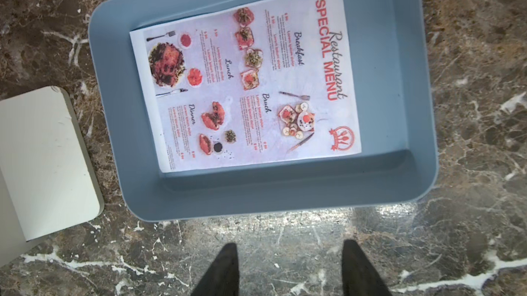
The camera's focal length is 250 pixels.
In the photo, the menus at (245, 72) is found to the left of the gripper.
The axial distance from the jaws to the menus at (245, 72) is 6.4 inches.
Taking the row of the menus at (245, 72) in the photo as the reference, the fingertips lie below it.
